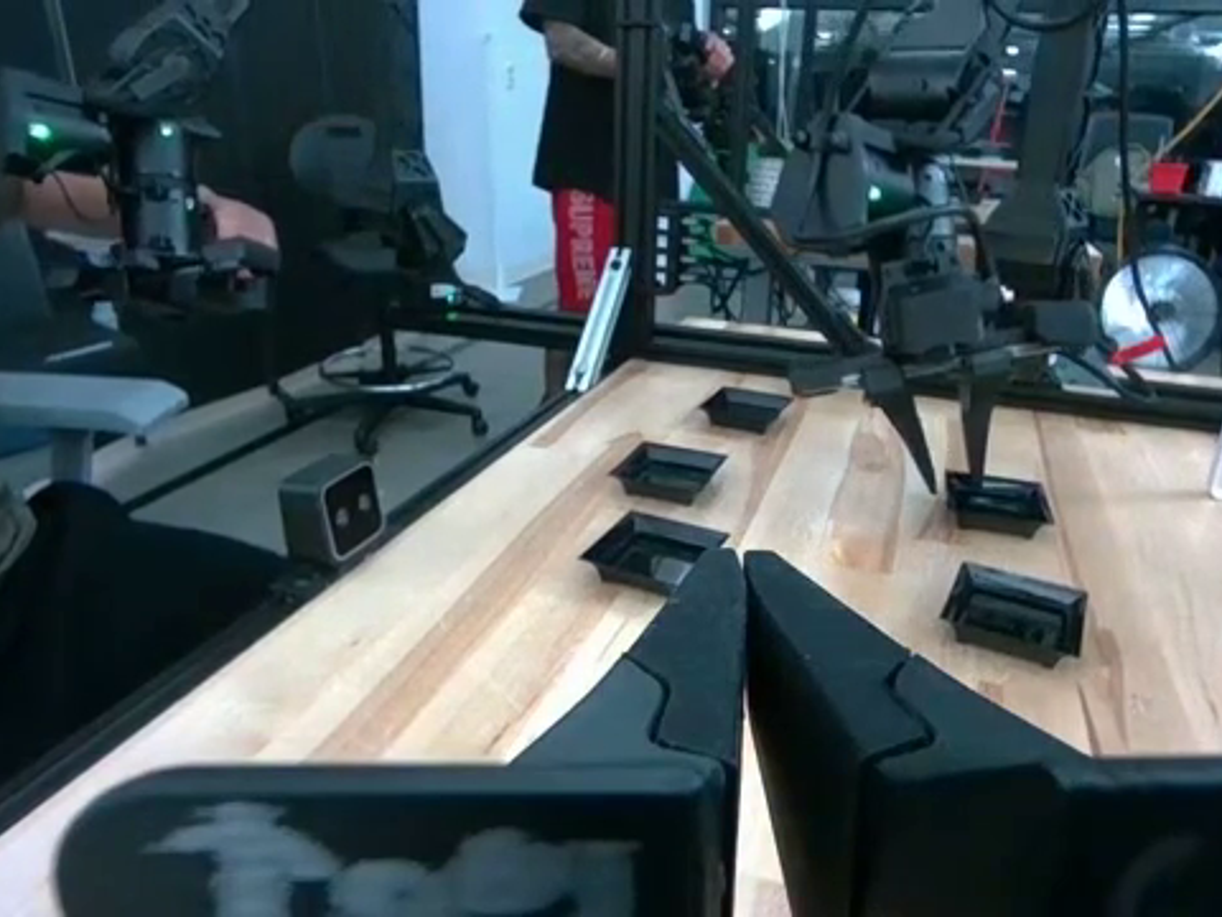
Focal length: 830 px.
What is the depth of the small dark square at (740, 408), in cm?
68.0
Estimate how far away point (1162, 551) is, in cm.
49.8
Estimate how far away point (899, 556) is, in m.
0.48
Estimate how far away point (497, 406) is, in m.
3.45
